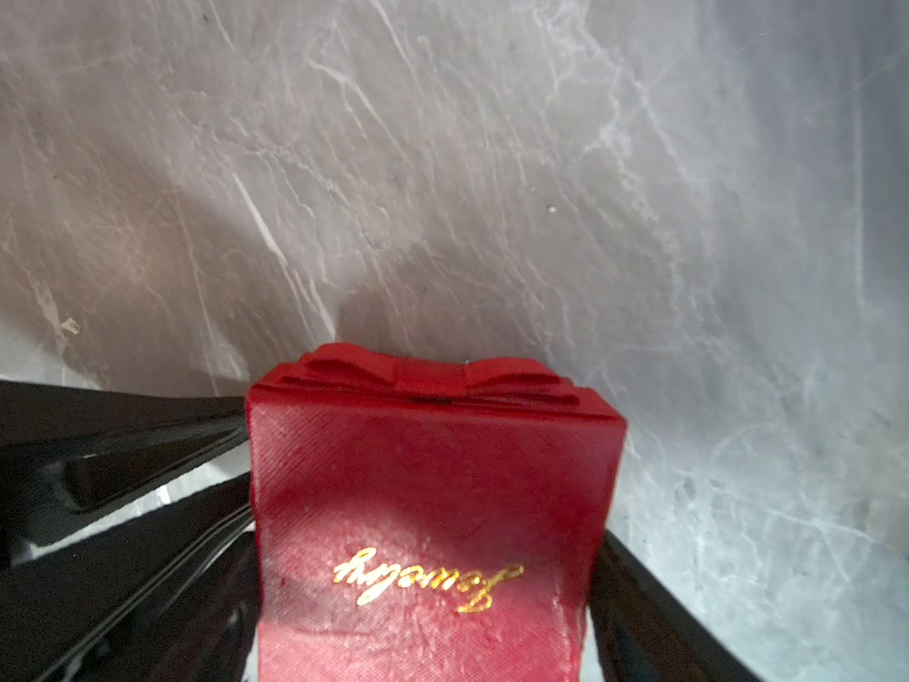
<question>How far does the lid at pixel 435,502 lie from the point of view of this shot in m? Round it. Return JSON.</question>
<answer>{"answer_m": 0.09}</answer>
